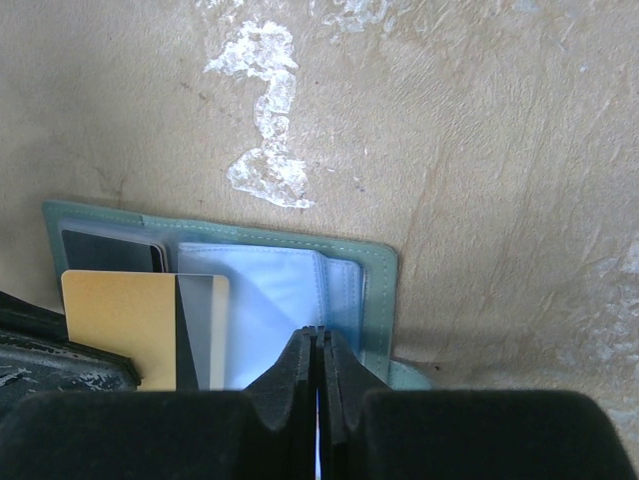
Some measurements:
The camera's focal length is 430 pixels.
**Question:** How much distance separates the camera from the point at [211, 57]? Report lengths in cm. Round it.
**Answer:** 15

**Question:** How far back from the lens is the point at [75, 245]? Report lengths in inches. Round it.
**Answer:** 7

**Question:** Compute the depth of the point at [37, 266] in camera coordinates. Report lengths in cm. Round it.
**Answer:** 22

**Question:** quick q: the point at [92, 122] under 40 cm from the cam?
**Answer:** yes

